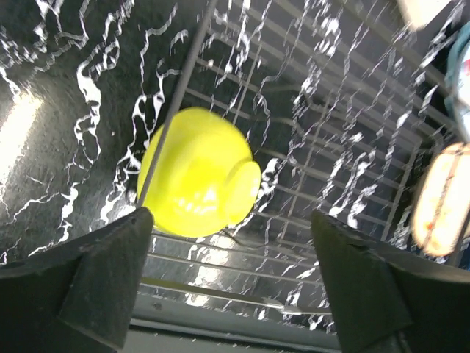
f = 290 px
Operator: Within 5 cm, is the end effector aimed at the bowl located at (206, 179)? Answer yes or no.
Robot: yes
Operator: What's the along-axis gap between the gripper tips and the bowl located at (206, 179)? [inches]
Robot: Approx. 2.0 in.
